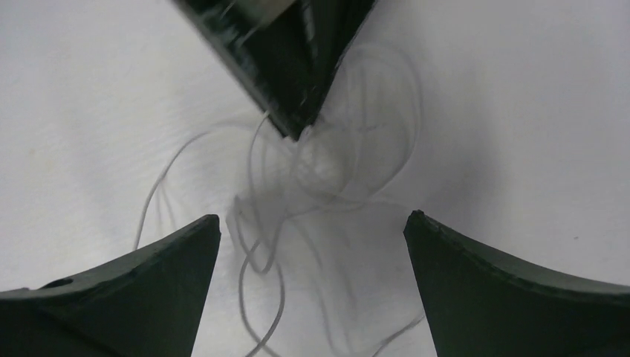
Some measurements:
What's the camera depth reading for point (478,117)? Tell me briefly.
Estimated at 6.0 inches.

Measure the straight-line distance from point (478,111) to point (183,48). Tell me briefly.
Somewhere around 5.9 inches.

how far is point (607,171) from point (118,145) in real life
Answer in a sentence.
My estimate is 9.6 inches.

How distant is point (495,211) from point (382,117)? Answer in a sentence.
That's roughly 2.9 inches.

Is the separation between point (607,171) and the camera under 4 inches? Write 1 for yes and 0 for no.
0

